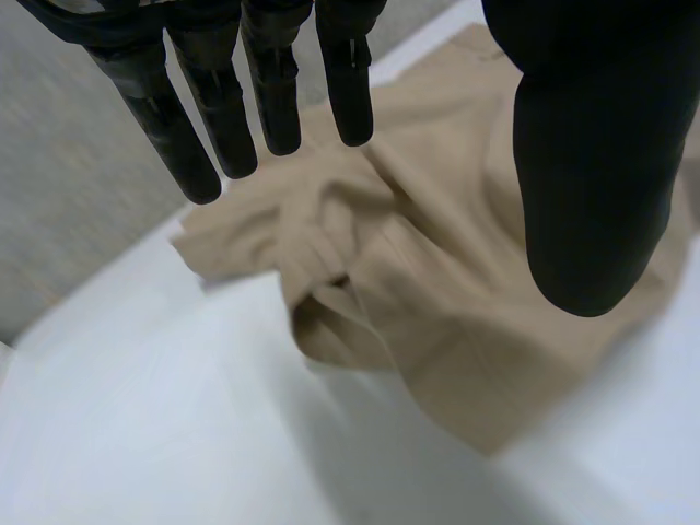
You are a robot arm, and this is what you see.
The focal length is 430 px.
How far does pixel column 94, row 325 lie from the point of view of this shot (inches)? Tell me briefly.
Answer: The range from the camera to pixel column 94, row 325 is 19.8 in.
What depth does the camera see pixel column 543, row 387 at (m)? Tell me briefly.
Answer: The estimated depth of pixel column 543, row 387 from the camera is 0.182 m.
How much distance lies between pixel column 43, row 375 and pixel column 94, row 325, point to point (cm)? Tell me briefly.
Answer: Taking depth into account, pixel column 43, row 375 and pixel column 94, row 325 are 7.2 cm apart.
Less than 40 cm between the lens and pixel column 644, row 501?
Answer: yep
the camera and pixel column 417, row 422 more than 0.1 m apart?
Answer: yep
